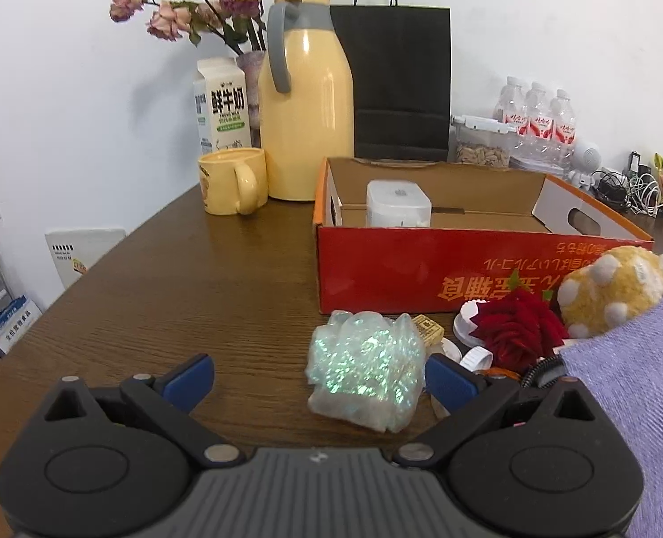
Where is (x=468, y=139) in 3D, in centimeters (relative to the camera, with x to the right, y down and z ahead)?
(24.0, -22.5, 51.4)

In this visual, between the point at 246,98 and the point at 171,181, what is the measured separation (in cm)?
35.7

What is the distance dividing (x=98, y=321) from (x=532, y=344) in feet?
1.069

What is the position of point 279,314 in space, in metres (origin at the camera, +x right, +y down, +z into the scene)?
(-0.040, 0.034, 0.249)

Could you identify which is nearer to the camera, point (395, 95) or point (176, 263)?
point (176, 263)

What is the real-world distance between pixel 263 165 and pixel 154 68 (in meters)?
0.484

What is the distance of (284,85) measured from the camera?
1.220ft

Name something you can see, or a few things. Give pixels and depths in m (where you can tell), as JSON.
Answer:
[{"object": "yellow thermos", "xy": [305, 110], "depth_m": 0.403}, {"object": "red cardboard box", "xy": [411, 265], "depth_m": 0.218}, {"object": "yellow-and-white plush toy", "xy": [612, 284]}, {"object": "purple knitted cloth", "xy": [625, 400]}, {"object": "small white box", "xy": [398, 202], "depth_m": 0.220}]

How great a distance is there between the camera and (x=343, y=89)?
1.369 ft

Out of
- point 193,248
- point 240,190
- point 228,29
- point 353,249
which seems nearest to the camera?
point 353,249

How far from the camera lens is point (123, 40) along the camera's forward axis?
0.552 m

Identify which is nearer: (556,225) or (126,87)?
(556,225)

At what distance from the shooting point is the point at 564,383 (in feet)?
0.260

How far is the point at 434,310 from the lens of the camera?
0.240 metres

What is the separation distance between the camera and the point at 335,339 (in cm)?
15.1

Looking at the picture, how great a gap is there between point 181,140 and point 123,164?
20.0 centimetres

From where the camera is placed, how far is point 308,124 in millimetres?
414

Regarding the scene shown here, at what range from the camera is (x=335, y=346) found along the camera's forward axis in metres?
0.149
